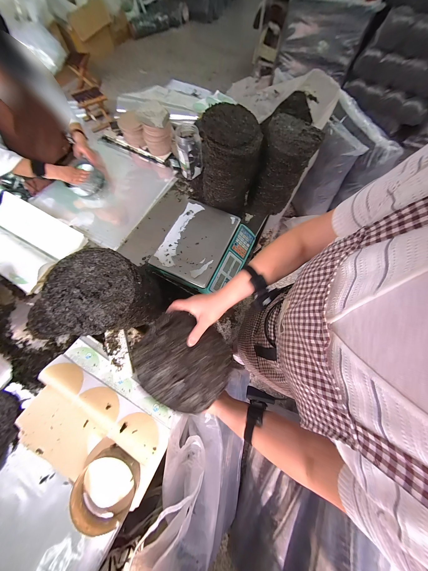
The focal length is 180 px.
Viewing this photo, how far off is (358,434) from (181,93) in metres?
1.95

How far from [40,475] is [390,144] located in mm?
1999

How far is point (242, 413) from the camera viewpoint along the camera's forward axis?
43.2 centimetres

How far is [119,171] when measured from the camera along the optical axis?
3.927 ft

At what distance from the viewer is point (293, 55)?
1733mm

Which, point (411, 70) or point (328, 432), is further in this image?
point (411, 70)

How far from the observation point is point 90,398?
1.941ft

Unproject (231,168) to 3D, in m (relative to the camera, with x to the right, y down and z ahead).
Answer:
(0.064, -0.439, 0.677)

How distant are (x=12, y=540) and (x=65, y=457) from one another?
230 mm

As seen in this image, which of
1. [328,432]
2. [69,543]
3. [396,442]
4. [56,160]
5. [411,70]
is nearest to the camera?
[396,442]

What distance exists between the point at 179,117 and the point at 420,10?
2.09m

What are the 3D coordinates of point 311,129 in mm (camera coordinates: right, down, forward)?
(357, -573, 661)

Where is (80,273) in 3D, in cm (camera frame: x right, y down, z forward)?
(-32.0, -2.8, 43.1)

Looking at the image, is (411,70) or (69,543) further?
(411,70)

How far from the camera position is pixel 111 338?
0.66 meters

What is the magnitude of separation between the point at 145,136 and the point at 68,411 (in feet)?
4.30

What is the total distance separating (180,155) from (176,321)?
35.21 inches

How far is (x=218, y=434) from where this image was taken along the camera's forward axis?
25.93 inches

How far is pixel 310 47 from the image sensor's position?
1.64 m

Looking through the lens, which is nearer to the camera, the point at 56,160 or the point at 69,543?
the point at 69,543

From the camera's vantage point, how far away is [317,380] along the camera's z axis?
224 millimetres

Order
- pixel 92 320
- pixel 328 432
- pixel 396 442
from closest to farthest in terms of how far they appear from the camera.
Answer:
pixel 396 442 → pixel 328 432 → pixel 92 320

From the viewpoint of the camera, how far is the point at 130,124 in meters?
0.97
